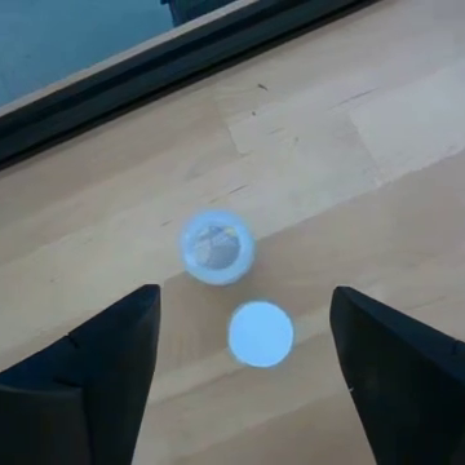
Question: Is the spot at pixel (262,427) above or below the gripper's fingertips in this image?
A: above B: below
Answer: B

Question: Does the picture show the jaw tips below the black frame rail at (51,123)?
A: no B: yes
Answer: B

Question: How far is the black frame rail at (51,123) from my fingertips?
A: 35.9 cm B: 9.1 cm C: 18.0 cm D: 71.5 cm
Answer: C

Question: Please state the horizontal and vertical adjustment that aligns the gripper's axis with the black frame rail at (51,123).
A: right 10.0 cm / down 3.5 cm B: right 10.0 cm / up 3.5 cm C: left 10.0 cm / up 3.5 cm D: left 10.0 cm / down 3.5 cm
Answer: C

